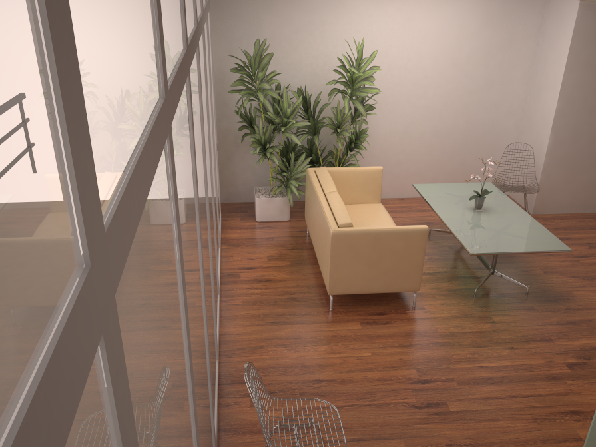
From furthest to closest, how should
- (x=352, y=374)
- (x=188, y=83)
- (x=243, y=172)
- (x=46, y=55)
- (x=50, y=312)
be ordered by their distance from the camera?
(x=243, y=172) → (x=352, y=374) → (x=188, y=83) → (x=46, y=55) → (x=50, y=312)

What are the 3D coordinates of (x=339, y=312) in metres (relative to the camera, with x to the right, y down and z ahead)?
(0.38, 0.81, 5.36)

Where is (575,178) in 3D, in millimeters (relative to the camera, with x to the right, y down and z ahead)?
(3448, -550, 7509)

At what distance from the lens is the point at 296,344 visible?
4.86m

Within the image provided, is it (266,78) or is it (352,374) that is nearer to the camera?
(352,374)

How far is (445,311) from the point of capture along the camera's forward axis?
540 centimetres

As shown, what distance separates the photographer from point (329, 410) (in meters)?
4.11

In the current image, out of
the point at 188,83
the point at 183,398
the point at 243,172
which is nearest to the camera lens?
the point at 183,398

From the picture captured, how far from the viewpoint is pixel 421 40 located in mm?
7372

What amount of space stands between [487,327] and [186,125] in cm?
370

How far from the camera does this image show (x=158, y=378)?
127cm

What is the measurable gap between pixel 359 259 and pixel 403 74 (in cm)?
322

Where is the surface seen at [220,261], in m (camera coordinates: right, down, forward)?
(-0.83, 0.41, 6.27)

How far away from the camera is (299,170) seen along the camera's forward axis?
7.06 m

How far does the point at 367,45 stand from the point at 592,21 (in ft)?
8.02

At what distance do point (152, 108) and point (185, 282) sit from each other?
0.73m

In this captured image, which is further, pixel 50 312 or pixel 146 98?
pixel 146 98

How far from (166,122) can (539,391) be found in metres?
3.80

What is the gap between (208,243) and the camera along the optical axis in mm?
3816

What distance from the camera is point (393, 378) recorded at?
4.46m

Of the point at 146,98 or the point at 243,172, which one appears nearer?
the point at 146,98

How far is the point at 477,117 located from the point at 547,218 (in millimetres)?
1553

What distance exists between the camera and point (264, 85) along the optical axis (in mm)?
6503
